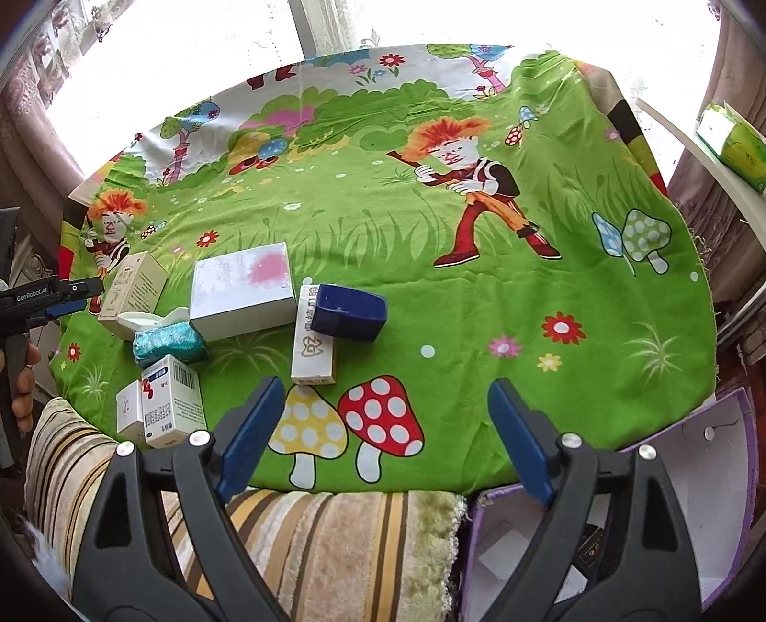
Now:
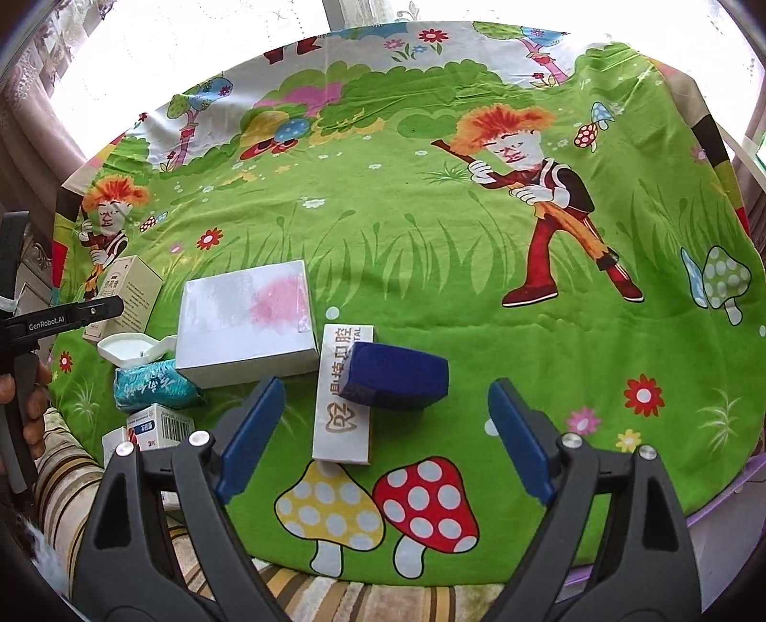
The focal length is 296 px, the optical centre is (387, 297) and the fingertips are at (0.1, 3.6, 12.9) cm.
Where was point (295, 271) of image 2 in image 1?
[279, 249]
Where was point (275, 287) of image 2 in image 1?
[265, 260]
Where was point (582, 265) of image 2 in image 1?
[503, 235]
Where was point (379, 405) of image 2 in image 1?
[340, 335]
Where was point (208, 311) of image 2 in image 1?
[213, 279]
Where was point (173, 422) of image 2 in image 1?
[182, 371]
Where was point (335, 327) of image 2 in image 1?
[309, 286]
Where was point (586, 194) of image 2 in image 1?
[513, 182]
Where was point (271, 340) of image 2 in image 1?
[261, 294]
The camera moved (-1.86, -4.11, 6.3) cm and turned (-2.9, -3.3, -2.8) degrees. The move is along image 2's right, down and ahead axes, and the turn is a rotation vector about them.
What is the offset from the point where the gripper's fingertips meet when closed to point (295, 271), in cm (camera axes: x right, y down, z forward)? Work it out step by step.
Same point in image 1: (279, 249)
Lens distortion: too large to triangulate
Depth ≈ 17.8 cm
Right of the camera ≈ -5.8 cm
Down from the camera ≈ -1.7 cm
From the fingertips = (right, down, depth) − fingertips = (-5.8, -1.7, 17.8) − (0.1, 3.6, 12.9) = (-5.9, -5.3, 4.9) cm
Between the fingers? no
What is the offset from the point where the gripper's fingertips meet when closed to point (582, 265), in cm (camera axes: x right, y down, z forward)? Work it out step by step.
Same point in image 1: (503, 235)
Lens distortion: too large to triangulate
Depth ≈ 18.2 cm
Right of the camera ≈ 14.4 cm
Down from the camera ≈ -2.3 cm
From the fingertips = (right, down, depth) − fingertips = (14.4, -2.3, 18.2) − (0.1, 3.6, 12.9) = (14.3, -5.9, 5.3) cm
Between the fingers? no
